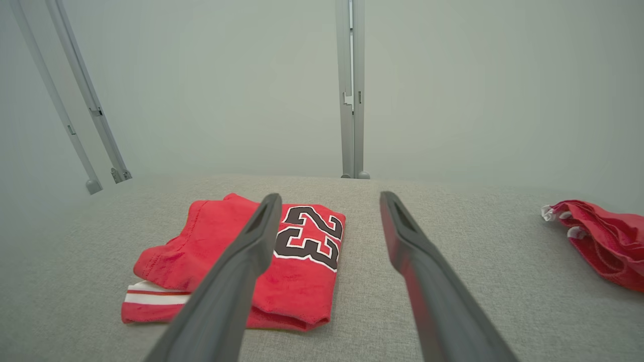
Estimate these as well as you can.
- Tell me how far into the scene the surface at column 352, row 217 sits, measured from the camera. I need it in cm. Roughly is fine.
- Roughly 37 centimetres.
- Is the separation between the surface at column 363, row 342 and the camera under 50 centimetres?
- Yes.
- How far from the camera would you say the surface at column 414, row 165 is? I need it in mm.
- Approximately 801 millimetres.
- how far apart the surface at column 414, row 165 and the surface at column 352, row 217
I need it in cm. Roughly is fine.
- It's about 51 centimetres.
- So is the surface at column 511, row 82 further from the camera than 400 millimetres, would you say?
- Yes.
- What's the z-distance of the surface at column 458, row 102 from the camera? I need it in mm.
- Roughly 692 millimetres from the viewpoint.
